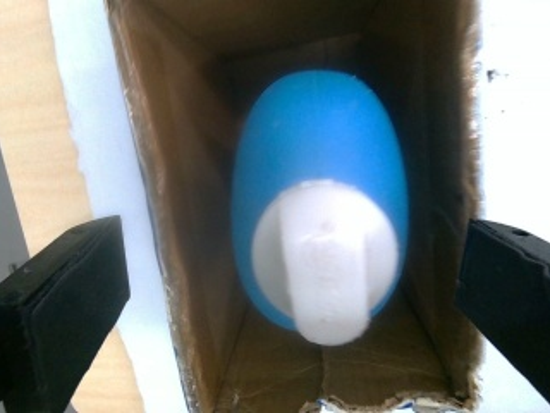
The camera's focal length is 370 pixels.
In this photo, does point column 4, row 252 lie less than 300 cm from the point the shot was taken from? Yes
How far is point column 50, row 123 located from point column 311, row 78 in cm? 27.3 cm
What's farther from the viewpoint: point column 311, row 78 or point column 171, row 50? Point column 171, row 50
